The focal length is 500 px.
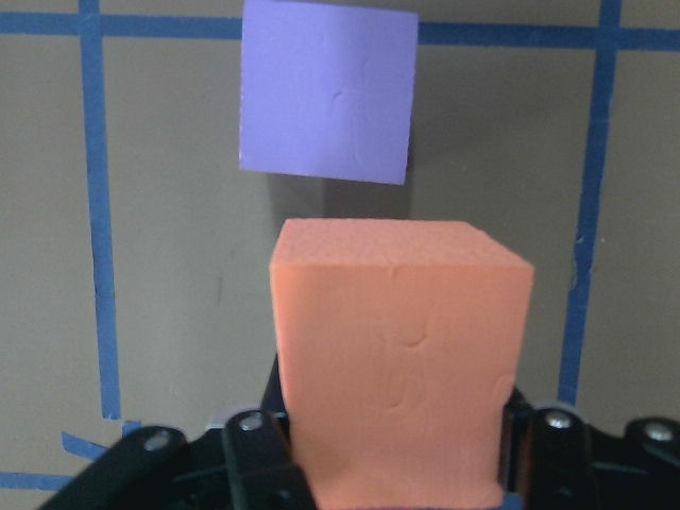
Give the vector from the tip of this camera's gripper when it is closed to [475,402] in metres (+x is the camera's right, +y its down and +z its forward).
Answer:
(0.018, -0.004, -0.043)

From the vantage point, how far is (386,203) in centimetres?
24.2

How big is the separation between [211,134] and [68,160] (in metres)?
0.07

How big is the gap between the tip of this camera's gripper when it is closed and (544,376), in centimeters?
13.6

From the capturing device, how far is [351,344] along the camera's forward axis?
11.0 cm

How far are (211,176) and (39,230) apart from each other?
0.09 m

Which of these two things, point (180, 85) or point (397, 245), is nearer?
point (397, 245)

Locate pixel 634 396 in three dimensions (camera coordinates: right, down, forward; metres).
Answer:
(0.150, 0.075, 0.259)

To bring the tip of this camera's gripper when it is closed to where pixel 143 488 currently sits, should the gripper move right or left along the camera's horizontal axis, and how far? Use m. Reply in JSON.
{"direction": "left", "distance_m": 0.050}

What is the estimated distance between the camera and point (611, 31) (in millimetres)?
228

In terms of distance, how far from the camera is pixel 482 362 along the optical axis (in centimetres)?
11.4

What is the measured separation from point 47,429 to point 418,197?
23.2 centimetres

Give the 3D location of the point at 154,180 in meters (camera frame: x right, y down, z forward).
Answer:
(-0.094, -0.036, 0.242)

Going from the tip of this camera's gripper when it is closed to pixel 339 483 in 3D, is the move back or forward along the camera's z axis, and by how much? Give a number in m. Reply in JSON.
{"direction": "back", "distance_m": 0.040}

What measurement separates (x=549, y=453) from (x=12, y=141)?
0.26 meters

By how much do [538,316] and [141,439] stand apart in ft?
0.67

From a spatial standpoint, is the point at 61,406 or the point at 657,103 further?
the point at 61,406

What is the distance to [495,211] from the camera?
0.24 meters

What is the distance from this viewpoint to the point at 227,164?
0.787ft

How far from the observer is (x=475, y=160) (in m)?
0.24

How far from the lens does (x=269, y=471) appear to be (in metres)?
0.09

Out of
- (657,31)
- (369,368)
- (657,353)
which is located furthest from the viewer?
(657,353)

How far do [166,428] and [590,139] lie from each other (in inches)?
8.70

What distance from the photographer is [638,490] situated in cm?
9.5

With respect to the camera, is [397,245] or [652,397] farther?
[652,397]

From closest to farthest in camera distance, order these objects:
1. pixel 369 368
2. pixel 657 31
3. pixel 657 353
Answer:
1. pixel 369 368
2. pixel 657 31
3. pixel 657 353

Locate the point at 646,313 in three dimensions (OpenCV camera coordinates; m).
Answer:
(0.151, 0.031, 0.251)
